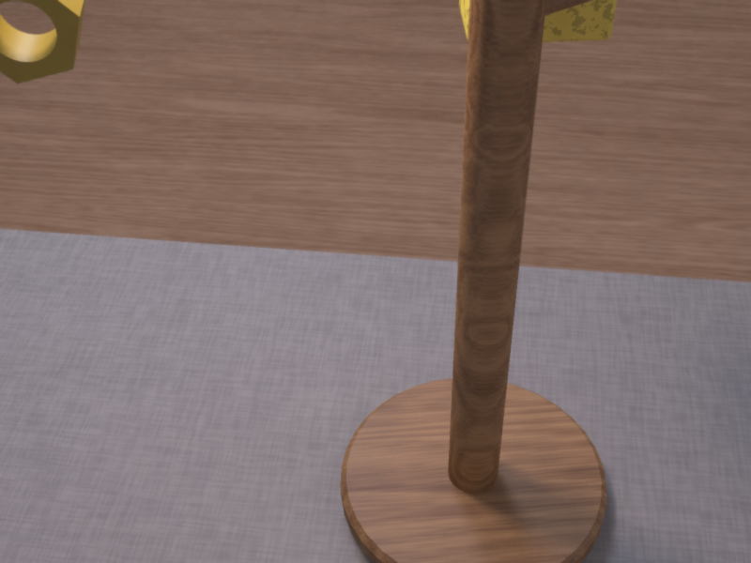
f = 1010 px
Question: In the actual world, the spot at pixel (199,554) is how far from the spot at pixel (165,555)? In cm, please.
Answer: 1.6

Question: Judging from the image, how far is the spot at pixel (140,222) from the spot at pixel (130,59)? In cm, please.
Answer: 61.9

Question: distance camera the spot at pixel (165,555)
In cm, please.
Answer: 48.5

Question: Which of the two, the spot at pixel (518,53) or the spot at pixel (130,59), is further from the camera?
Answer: spot at pixel (130,59)

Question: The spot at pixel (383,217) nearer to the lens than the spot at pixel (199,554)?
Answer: nope

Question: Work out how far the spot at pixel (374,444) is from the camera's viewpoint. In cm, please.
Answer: 51.4

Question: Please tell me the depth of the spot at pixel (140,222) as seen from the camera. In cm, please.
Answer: 192.9

